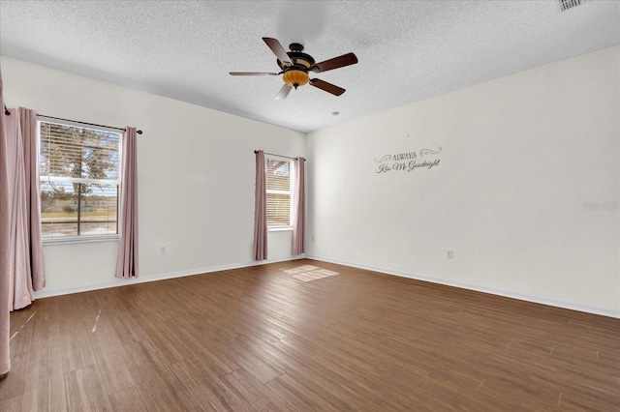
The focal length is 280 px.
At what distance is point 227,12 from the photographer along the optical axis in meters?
2.63

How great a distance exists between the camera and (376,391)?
1791mm

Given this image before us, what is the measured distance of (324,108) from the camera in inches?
201

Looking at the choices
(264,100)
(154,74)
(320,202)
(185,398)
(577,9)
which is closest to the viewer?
(185,398)

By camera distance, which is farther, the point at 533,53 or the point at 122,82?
the point at 122,82

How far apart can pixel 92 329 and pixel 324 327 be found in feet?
7.24

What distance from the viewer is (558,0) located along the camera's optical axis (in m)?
2.43

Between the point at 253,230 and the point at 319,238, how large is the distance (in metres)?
1.56

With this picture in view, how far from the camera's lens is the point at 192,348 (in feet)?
7.59

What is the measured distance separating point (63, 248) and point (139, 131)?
192 centimetres

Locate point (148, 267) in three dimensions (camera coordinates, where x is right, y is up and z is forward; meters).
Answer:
(-2.54, -0.97, 4.45)

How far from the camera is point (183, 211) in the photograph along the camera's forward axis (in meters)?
4.86

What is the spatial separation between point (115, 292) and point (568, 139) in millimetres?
6101

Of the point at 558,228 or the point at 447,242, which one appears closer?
the point at 558,228

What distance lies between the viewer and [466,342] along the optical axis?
96.5 inches

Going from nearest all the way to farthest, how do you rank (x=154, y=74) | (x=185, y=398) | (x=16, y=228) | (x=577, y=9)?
(x=185, y=398) → (x=577, y=9) → (x=16, y=228) → (x=154, y=74)

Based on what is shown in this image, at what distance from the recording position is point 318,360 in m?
2.16

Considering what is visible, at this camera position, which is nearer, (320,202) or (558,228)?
(558,228)

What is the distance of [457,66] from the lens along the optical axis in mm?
3592

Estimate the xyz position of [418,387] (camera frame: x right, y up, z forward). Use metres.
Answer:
(0.70, -1.18, 1.83)

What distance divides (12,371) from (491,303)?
15.1ft

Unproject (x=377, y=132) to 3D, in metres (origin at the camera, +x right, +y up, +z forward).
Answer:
(1.29, 1.41, 5.39)

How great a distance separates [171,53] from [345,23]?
205cm
